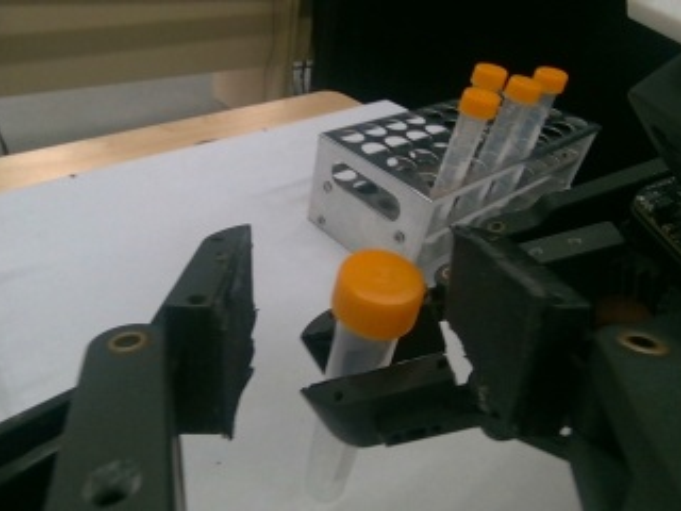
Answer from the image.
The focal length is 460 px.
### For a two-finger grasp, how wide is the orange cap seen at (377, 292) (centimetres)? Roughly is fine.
2 centimetres

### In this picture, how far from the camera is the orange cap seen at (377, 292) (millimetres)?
111 millimetres

